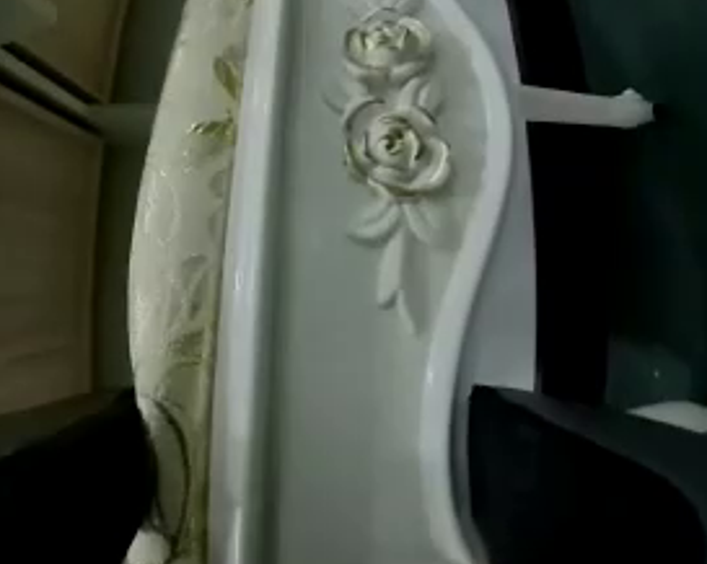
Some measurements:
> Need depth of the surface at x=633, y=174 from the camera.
40.6 cm
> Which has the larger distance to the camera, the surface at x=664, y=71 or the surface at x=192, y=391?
the surface at x=664, y=71
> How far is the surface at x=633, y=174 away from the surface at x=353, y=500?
49.3 cm
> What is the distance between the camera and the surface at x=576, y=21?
44.0 cm
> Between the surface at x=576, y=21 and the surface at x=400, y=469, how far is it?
61.5 cm
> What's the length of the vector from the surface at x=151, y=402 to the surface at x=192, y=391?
1.0 cm
